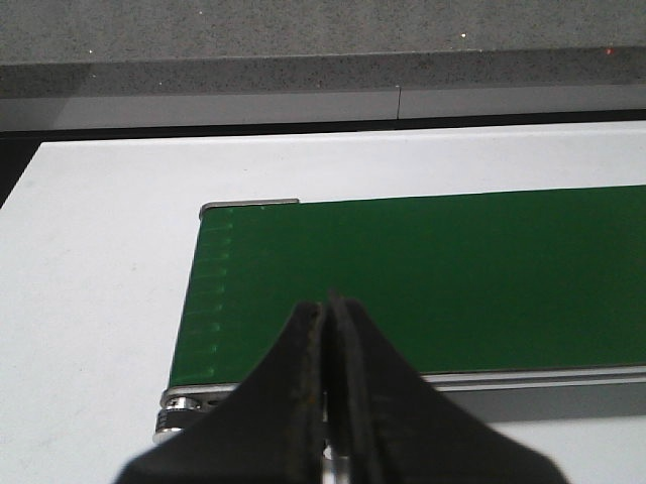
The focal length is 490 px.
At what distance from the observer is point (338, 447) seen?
93 mm

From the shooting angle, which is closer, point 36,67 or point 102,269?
point 102,269

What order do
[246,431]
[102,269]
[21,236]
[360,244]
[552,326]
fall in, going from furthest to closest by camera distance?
[21,236], [102,269], [360,244], [552,326], [246,431]

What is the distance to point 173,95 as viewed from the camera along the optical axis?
1.789ft

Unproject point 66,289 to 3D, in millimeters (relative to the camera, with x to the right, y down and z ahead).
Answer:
(-221, 60, 429)

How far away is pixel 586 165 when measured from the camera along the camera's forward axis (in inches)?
20.28

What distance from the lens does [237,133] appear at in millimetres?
580

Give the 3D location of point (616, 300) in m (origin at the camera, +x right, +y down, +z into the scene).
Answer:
(0.188, 0.052, 0.321)

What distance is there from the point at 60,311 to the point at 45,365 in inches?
1.95

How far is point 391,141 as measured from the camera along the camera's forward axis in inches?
22.02

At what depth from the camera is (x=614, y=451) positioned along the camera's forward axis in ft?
1.050

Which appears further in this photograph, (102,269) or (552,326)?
(102,269)

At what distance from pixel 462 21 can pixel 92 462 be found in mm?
529

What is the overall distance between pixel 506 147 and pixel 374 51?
17.7 centimetres

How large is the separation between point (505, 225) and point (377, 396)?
1.064 feet

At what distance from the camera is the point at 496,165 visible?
521mm

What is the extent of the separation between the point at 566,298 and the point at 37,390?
1.234 ft

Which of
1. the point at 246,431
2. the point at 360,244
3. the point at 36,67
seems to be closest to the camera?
the point at 246,431

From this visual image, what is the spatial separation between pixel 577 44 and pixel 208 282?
16.85 inches

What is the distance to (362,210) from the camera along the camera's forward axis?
1.273 feet

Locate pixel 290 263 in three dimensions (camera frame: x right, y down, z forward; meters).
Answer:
(-0.024, 0.032, 0.354)

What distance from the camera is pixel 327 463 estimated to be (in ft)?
0.626

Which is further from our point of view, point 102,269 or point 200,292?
point 102,269
